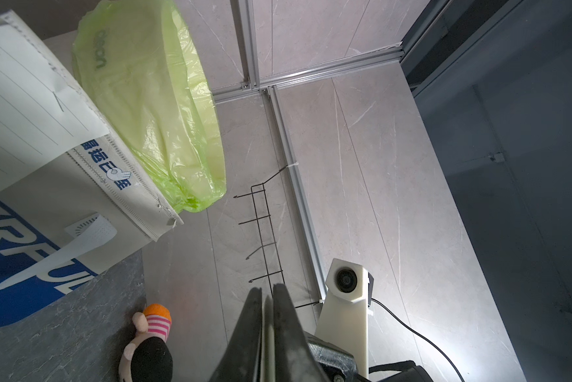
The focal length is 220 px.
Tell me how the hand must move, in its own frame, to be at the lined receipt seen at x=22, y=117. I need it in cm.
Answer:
left: 14.2 cm; up: 5.9 cm; forward: 6.6 cm
